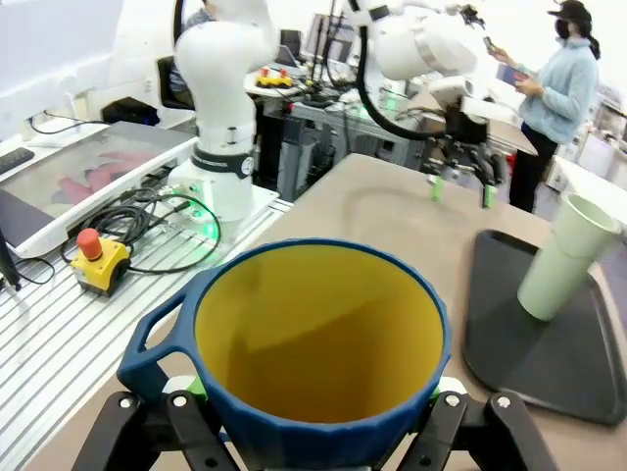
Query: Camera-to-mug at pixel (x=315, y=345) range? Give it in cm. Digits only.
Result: 14.9
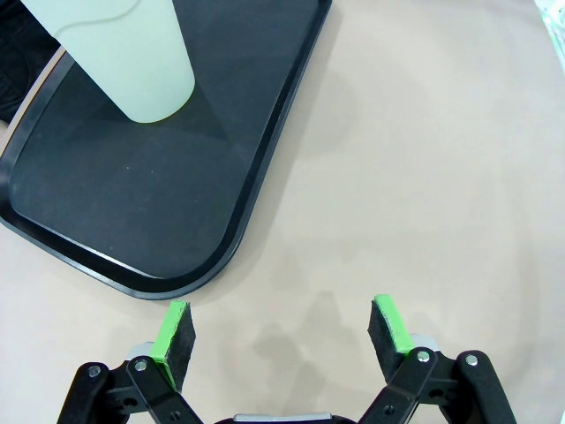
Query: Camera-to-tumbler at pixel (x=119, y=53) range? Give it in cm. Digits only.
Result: 15.4
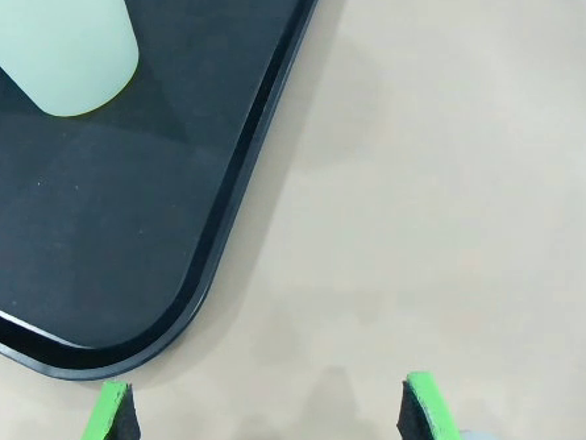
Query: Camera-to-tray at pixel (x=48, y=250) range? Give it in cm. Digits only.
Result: 20.3
